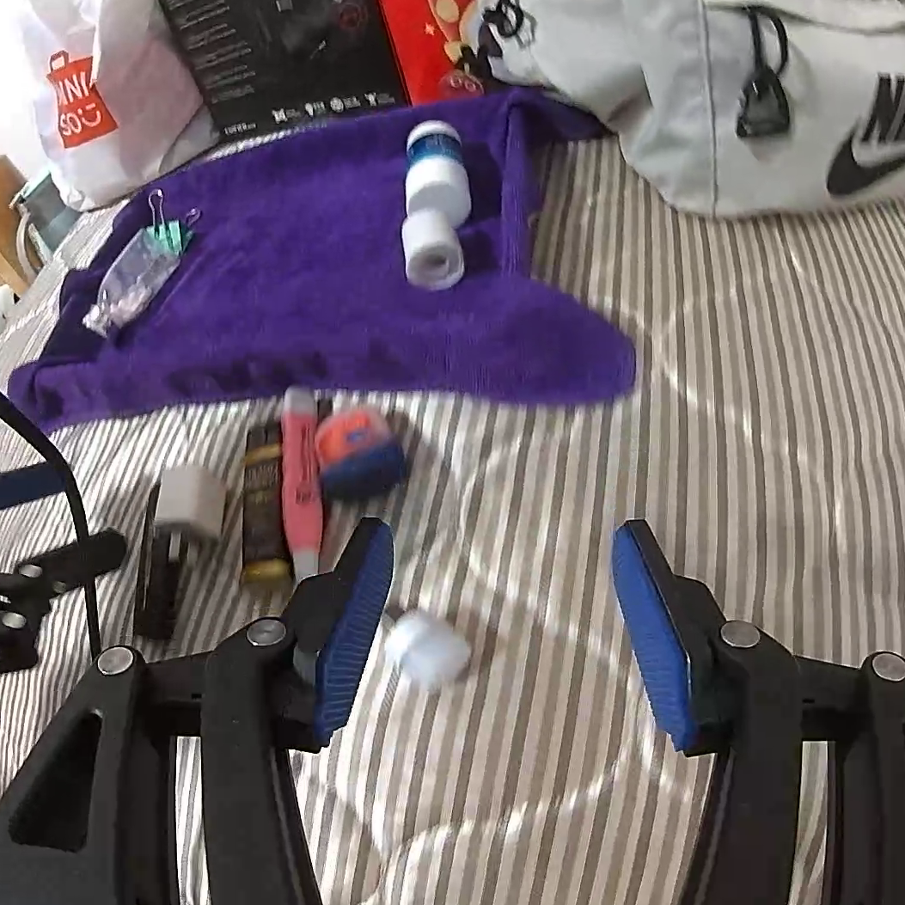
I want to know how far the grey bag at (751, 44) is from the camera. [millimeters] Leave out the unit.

181

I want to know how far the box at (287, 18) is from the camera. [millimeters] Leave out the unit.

323

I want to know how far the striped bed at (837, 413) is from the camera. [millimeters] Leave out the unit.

199

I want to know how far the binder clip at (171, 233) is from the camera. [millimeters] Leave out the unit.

328

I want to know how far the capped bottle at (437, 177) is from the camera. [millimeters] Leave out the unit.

264

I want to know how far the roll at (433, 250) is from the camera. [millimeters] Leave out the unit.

246

